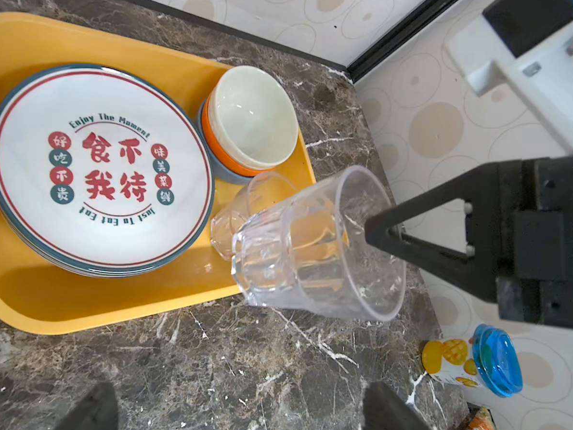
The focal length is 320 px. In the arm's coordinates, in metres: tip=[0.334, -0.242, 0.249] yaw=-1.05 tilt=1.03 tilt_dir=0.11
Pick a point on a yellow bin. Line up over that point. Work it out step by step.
Yellow bin: pixel (47, 300)
Going straight down, the gripper lands at: (80, 389)
Gap right in the image: about -0.039 m
Gap up in the image: about 0.064 m
Image right, in the arm's axes = (cos(yaw), sin(yaw)) = (cos(-1.05), sin(-1.05)) = (0.498, -0.867)
Image up, in the arm's axes = (-sin(yaw), cos(yaw)) = (0.867, 0.498)
Move = gap right * image right + gap up * image up = -0.039 * (0.498, -0.867) + 0.064 * (0.867, 0.498) = (0.036, 0.066) m
Goal = tip + move = (0.334, -0.242) + (0.036, 0.066) = (0.370, -0.176) m
Distance to move = sqrt(0.036^2 + 0.066^2) = 0.075 m
Already lined up (within 0.02 m)? 0.075 >= 0.02, so no
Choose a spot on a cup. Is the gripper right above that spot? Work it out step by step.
Cup: pixel (304, 260)
Going straight down, the gripper lands at: (80, 389)
Gap right in the image: about 0.067 m
Gap up in the image: about 0.062 m
Image right, in the arm's axes = (cos(yaw), sin(yaw)) = (cos(-1.05), sin(-1.05)) = (0.498, -0.867)
Image up, in the arm's axes = (-sin(yaw), cos(yaw)) = (0.867, 0.498)
Move = gap right * image right + gap up * image up = 0.067 * (0.498, -0.867) + 0.062 * (0.867, 0.498) = (0.087, -0.027) m
Goal = tip + move = (0.334, -0.242) + (0.087, -0.027) = (0.421, -0.269) m
Distance to move = sqrt(0.087^2 + (-0.027)^2) = 0.091 m
Lined up (within 0.02 m)? 0.091 >= 0.02, so no
